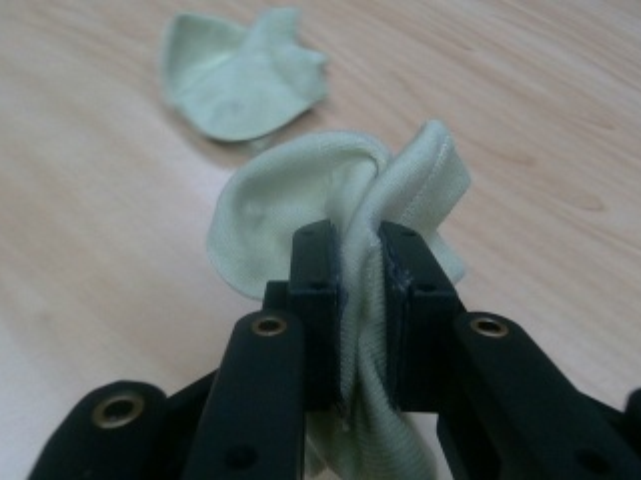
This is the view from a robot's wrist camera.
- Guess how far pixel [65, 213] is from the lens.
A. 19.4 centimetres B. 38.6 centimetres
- A
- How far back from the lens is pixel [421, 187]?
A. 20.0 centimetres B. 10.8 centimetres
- B
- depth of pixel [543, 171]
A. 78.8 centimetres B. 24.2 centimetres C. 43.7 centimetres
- B
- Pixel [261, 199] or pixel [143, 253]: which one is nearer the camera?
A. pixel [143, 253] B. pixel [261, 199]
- B
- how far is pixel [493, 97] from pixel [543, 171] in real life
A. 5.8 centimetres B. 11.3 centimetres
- A
